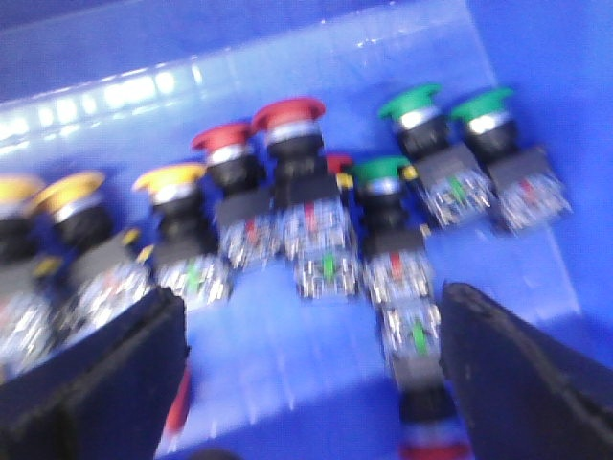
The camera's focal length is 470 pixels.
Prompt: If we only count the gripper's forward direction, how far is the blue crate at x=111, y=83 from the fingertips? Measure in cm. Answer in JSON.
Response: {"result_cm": 18.8}

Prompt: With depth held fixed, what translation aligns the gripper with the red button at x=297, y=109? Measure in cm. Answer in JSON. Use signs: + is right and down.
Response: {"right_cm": -0.3, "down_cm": -3.7}

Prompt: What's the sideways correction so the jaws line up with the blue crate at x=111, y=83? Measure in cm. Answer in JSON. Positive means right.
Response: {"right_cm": -11.1}

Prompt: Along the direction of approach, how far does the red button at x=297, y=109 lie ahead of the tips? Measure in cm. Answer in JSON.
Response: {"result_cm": 13.6}

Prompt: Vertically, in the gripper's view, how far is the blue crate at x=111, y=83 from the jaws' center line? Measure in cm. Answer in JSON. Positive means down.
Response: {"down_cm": -4.4}

